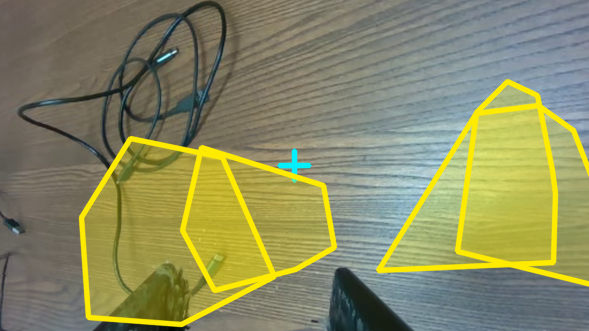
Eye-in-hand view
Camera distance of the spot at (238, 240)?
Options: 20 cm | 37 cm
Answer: 37 cm
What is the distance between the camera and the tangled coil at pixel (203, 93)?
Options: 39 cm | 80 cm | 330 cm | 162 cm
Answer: 39 cm
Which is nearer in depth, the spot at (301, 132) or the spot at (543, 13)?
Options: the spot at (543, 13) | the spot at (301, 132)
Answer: the spot at (543, 13)
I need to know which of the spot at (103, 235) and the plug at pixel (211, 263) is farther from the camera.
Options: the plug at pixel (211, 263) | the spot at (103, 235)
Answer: the spot at (103, 235)
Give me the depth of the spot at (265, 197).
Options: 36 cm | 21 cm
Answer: 36 cm
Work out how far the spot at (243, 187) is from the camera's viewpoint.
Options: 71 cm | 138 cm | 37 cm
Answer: 37 cm
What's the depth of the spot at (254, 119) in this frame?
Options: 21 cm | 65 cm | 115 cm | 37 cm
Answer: 37 cm
